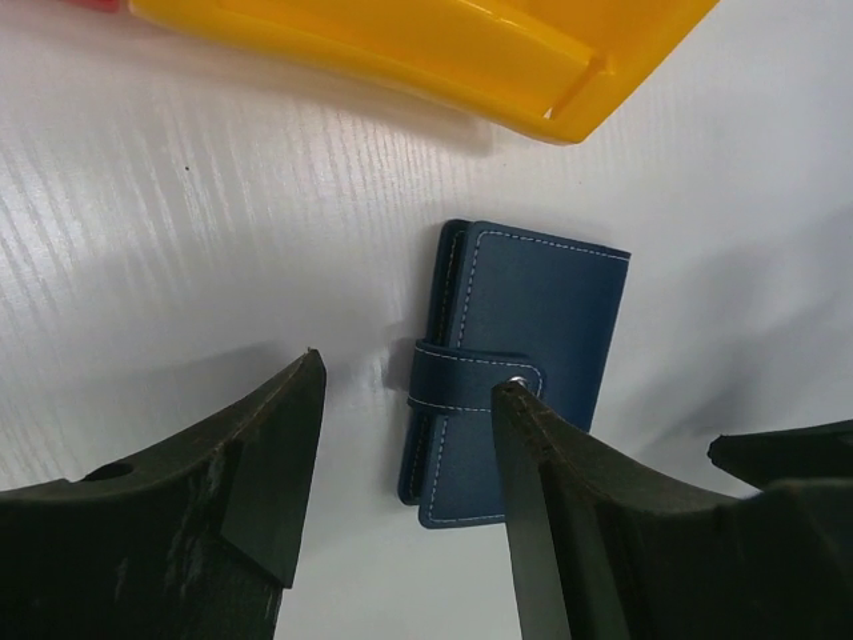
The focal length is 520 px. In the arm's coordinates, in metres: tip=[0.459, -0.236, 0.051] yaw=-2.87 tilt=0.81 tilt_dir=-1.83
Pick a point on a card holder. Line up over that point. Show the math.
Card holder: pixel (523, 300)
Where the gripper would land: (371, 368)
Gap right in the image ≈ 0.046 m
Gap up in the image ≈ 0.021 m
Image right, in the arm's axes = (cos(yaw), sin(yaw)) = (cos(-2.87), sin(-2.87)) = (-0.963, -0.268)
Image up, in the arm's axes = (-sin(yaw), cos(yaw)) = (0.268, -0.963)
Move = gap right · image right + gap up · image up = 0.046 · (-0.963, -0.268) + 0.021 · (0.268, -0.963) = (-0.039, -0.033) m
New position = tip + move = (0.459, -0.236) + (-0.039, -0.033) = (0.420, -0.269) m
Distance to move = √((-0.039)² + (-0.033)²) = 0.051 m
Lined up to begin with (within 0.02 m)? 0.051 ≥ 0.02, so no
